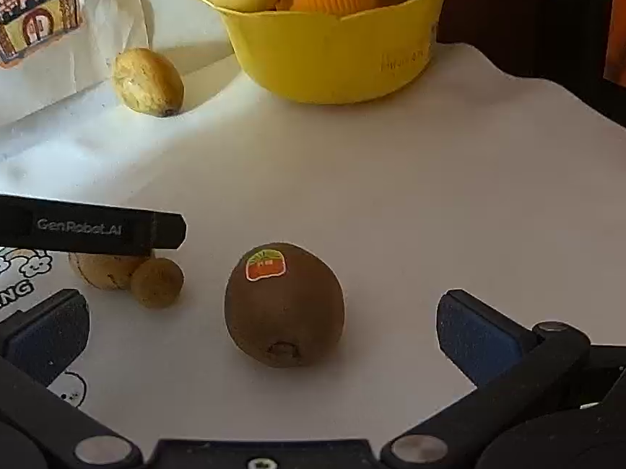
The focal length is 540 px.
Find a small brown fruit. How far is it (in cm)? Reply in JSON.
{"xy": [157, 284], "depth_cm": 28.5}
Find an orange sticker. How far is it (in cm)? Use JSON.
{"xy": [266, 265], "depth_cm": 24.6}
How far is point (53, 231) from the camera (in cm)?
20.1
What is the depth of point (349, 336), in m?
0.261
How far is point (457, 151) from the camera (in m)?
0.366
